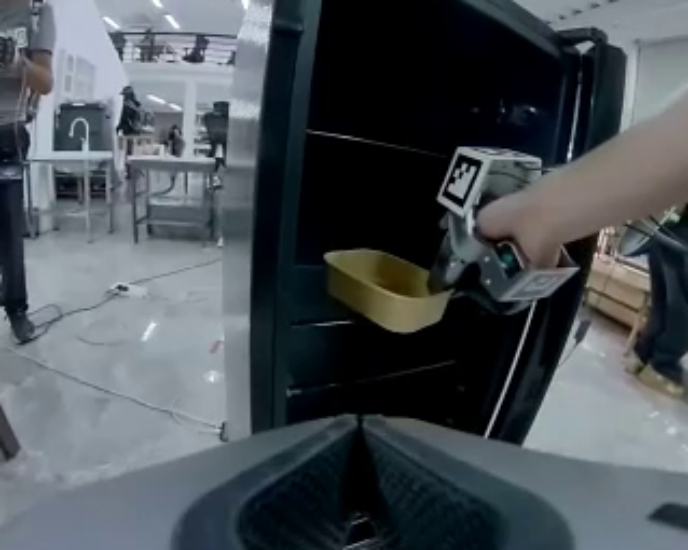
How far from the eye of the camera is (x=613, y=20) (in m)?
2.066

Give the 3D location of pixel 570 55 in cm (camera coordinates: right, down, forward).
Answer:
(27.9, -27.0, 30.3)

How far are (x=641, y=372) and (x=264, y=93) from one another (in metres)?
2.347

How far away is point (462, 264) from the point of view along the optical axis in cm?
35.8

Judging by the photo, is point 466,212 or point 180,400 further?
point 180,400

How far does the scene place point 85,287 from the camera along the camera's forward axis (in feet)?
5.766

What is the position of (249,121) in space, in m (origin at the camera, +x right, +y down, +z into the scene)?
(-0.081, -0.130, 0.255)

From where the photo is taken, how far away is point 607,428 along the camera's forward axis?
109.9 cm

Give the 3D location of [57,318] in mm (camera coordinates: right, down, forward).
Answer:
(-1506, 240, 1393)

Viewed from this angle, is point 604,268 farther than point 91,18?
No

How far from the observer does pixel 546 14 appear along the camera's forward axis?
2628 mm

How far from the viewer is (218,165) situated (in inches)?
121.03

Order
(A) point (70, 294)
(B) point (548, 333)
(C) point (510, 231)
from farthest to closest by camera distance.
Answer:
1. (A) point (70, 294)
2. (B) point (548, 333)
3. (C) point (510, 231)

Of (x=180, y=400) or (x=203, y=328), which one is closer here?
(x=180, y=400)

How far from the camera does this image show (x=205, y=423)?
1.002 metres

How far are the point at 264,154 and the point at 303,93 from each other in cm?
5.3

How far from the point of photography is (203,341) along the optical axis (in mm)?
1454

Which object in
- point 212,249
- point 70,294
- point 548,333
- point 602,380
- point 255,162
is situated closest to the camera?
point 255,162

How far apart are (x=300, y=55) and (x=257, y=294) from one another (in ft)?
0.607

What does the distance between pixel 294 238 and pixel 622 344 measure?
261.5 cm

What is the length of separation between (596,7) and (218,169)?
4222 millimetres

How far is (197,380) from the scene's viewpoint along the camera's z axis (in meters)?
1.197

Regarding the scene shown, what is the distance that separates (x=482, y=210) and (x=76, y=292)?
2.262 meters
